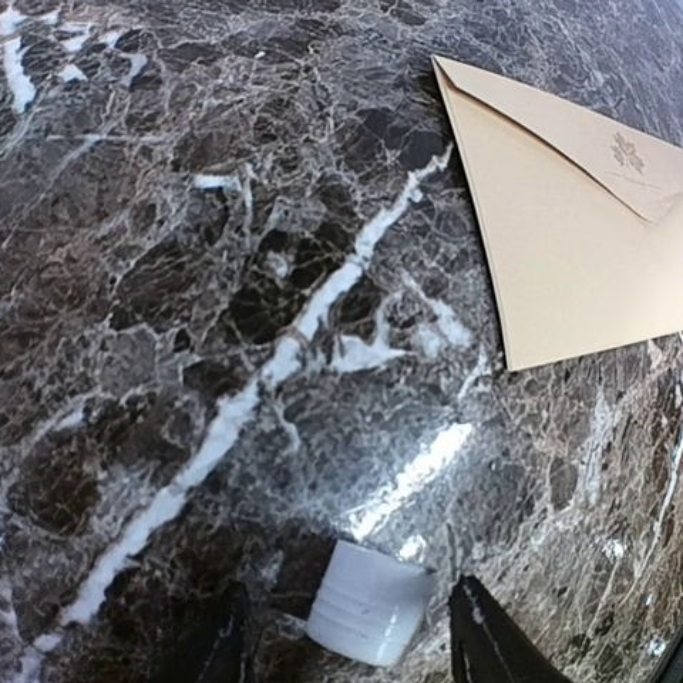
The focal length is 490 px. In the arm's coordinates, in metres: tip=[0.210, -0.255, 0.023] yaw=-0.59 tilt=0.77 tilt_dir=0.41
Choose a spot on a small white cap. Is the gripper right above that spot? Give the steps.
Small white cap: at (352, 629)
Spot straight below the gripper: (348, 599)
Gap right in the picture ≈ -0.003 m
Gap up in the picture ≈ -0.004 m
Picture right, in the arm's axes = (cos(yaw), sin(yaw)) = (cos(-0.59), sin(-0.59)) = (0.831, -0.556)
Picture up, in the arm's axes = (-sin(yaw), cos(yaw)) = (0.556, 0.831)
Move = gap right · picture right + gap up · picture up = -0.003 · (0.831, -0.556) + (-0.004) · (0.556, 0.831) = (-0.005, -0.002) m
New position = tip + move = (0.210, -0.255) + (-0.005, -0.002) = (0.205, -0.257) m
Length of the move = √((-0.005)² + (-0.002)²) = 0.005 m
Lined up (within 0.02 m)? 0.005 < 0.02, so yes
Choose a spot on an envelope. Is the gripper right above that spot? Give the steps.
Envelope: at (602, 248)
Spot straight below the gripper: (348, 599)
Gap right in the picture ≈ 0.115 m
Gap up in the picture ≈ 0.103 m
Picture right, in the arm's axes = (cos(yaw), sin(yaw)) = (cos(-0.59), sin(-0.59)) = (0.831, -0.556)
Picture up, in the arm's axes = (-sin(yaw), cos(yaw)) = (0.556, 0.831)
Move = gap right · picture right + gap up · picture up = 0.115 · (0.831, -0.556) + 0.103 · (0.556, 0.831) = (0.153, 0.022) m
New position = tip + move = (0.210, -0.255) + (0.153, 0.022) = (0.363, -0.233) m
Length of the move = √(0.153² + 0.022²) = 0.155 m
Lined up (within 0.02 m)? 0.155 ≥ 0.02, so no
